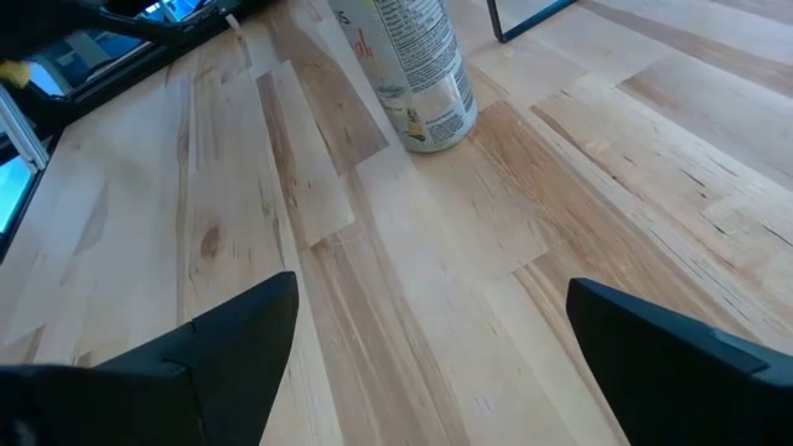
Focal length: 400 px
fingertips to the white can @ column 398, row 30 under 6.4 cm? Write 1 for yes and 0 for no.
0
